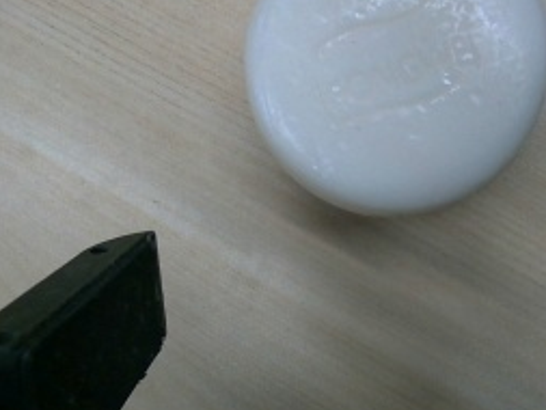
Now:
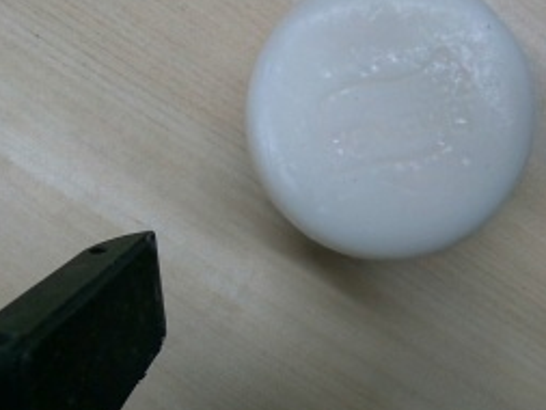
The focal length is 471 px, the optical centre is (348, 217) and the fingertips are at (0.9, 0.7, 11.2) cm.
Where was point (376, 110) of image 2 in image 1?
[376, 53]
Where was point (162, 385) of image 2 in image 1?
[189, 365]
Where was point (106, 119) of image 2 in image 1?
[120, 102]
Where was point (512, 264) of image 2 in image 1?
[544, 223]
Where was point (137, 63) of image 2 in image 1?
[145, 44]
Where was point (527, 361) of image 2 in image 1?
out of view
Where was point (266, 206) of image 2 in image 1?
[280, 177]
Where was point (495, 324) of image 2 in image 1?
[530, 289]
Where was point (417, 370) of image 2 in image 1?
[448, 341]
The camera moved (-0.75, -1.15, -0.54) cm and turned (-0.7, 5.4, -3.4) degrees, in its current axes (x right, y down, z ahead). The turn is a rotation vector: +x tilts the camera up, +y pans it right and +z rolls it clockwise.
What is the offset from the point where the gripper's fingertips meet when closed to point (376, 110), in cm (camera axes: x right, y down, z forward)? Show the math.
Same point in image 1: (376, 53)
Lens distortion: small
Corrected for the turn = (376, 53) rotated by (0.7, -5.4, 3.4) degrees = (341, 48)
Shift in y = 48 - 110 = -62 px
Pixels from centre = 48 - 217 = -169 px
Depth = (focal length × move down - pixels from centre × move ahead) / shift = (471 × (-1.15) - (-169) × (-0.54)) / (-62) = (-541.65 - 91.26) / (-62) = -632.91 / (-62) = 10.2 cm
Right of the camera = (x - centre x) × depth / focal length = (376 - 348) × 10.2 / 471 = 0.6 cm
Down from the camera = (y - centre y) × depth / focal length = (110 - 217) × 10.2 / 471 = -2.3 cm
Offset = (right, down, depth) - fingertips = (0.6, -2.3, 10.2) - (0.9, 0.7, 11.2) = (-0.3, -3.0, -1.0) cm
If I closed now, would that point be between the fingertips? no
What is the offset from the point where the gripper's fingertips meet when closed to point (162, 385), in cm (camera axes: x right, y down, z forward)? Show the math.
Same point in image 1: (189, 365)
Lens distortion: small
Corrected for the turn = (189, 365) rotated by (0.7, -5.4, 3.4) degrees = (130, 353)
Shift in x = 130 - 162 = -32 px
Pixels from centre = 130 - 348 = -218 px
Depth = (focal length × move right - pixels from centre × move ahead) / shift = (471 × (-0.75) - (-218) × (-0.54)) / (-32) = (-353.25 - 117.72) / (-32) = -470.97 / (-32) = 14.7 cm
Right of the camera = (x - centre x) × depth / focal length = (162 - 348) × 14.7 / 471 = -5.8 cm
Down from the camera = (y - centre y) × depth / focal length = (385 - 217) × 14.7 / 471 = 5.2 cm
Offset = (right, down, depth) - fingertips = (-5.8, 5.2, 14.7) - (0.9, 0.7, 11.2) = (-6.7, 4.5, 3.5) cm
If I closed now, would that point be between the fingertips? no
